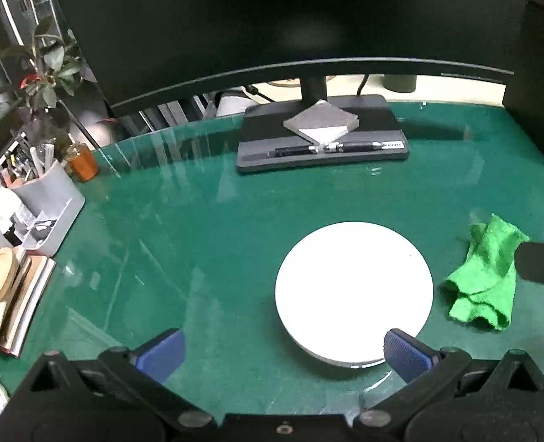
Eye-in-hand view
(1) Please compare the spot at (227, 126) and the crumpled green cloth at pixel (483, 279) and say which is nearer to the camera. Format: JSON
Solution: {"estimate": "crumpled green cloth at pixel (483, 279)"}
(2) Given the white bowl at pixel (352, 291) and the grey desk organizer at pixel (48, 209), return the one closer to the camera. Format: JSON
Solution: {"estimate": "white bowl"}
(3) I need to know: is the spot at (25, 268) nearer the camera than the spot at (473, 345) is? Format: JSON
Solution: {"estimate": false}
(4) How big is the depth gap between the spot at (108, 136) and the spot at (47, 358)? Measure in cm. Format: JSON
Solution: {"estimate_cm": 129.8}
(5) How far away from the viewer does the spot at (358, 362) sit? Measure in cm. Format: JSON
Solution: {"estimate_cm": 16.8}
(6) Depth to the spot at (395, 161), please. Measure in cm. Format: JSON
Solution: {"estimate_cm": 36.4}
